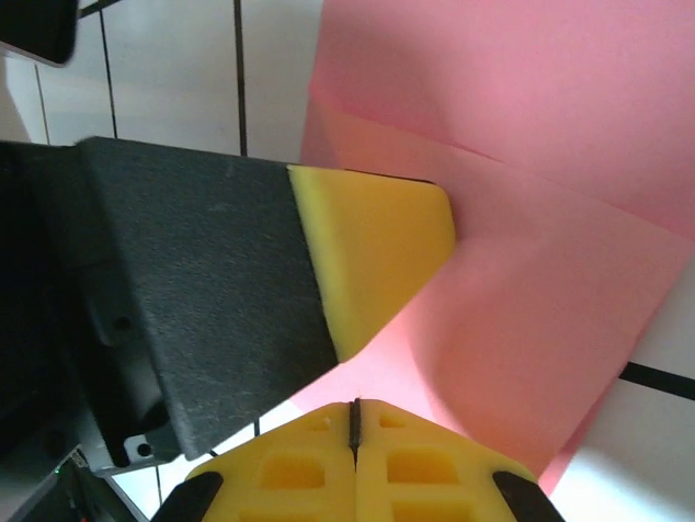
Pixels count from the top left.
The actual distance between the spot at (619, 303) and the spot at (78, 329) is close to 10.0 cm.
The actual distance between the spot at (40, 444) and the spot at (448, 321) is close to 8.6 cm.
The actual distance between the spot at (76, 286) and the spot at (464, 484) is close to 7.0 cm.
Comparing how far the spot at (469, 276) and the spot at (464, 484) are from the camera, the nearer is the spot at (464, 484).
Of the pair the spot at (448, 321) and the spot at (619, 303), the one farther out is the spot at (448, 321).
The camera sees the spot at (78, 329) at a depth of 7.7 cm.
